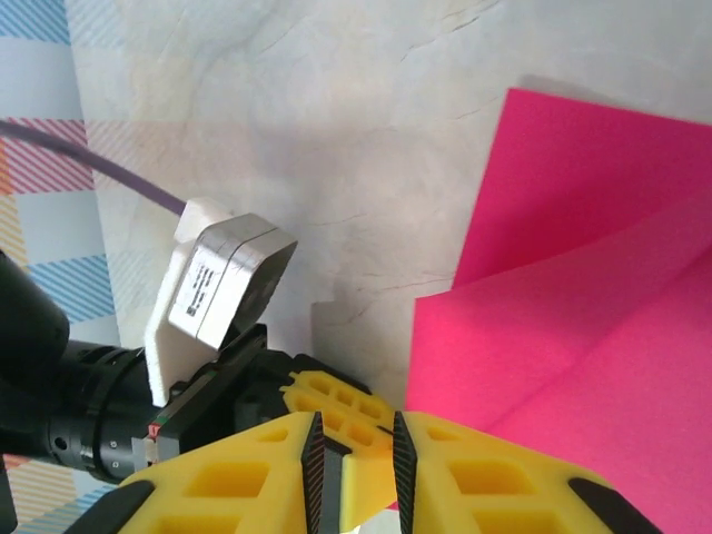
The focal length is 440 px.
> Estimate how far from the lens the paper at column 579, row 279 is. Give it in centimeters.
The paper at column 579, row 279 appears at a camera distance of 12 centimeters.
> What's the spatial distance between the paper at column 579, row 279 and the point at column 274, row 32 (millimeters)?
The 3D distance between the paper at column 579, row 279 and the point at column 274, row 32 comes to 178 millimeters.
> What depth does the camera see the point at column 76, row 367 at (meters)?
The estimated depth of the point at column 76, row 367 from the camera is 0.19 meters.
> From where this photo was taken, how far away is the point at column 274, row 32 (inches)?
From the viewpoint of this photo, the point at column 274, row 32 is 8 inches away.
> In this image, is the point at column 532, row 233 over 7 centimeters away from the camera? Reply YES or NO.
YES
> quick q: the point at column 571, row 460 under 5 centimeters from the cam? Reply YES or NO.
NO
